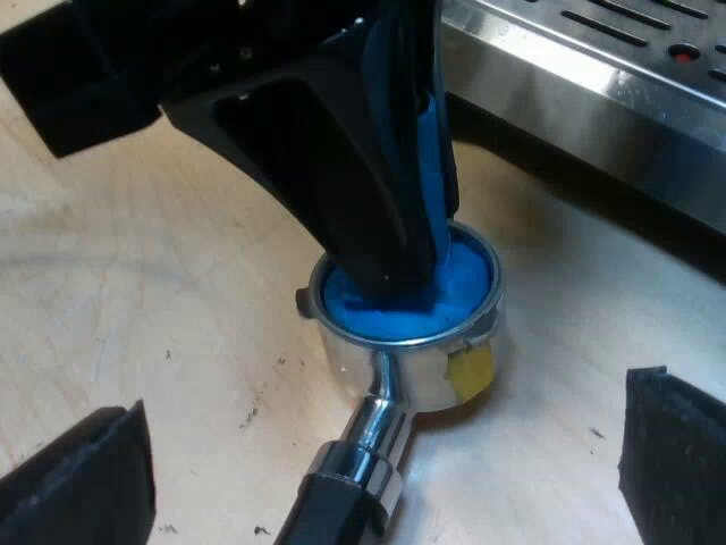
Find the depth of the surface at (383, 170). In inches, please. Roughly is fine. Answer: 6 inches
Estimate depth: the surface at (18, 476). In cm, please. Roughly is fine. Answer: 8 centimetres
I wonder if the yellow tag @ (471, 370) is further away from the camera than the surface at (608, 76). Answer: No
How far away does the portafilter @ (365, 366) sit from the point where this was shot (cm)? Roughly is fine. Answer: 20 centimetres
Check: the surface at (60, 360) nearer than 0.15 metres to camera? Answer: No
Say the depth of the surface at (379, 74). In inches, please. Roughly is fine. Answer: 6 inches
